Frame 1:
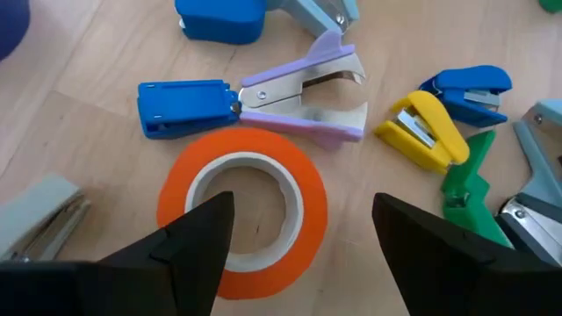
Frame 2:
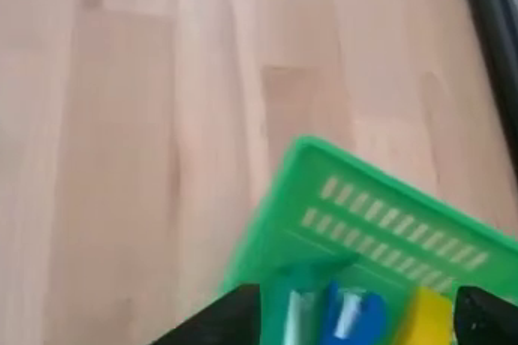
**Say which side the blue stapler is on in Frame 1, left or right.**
left

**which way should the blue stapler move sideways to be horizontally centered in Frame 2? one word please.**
left

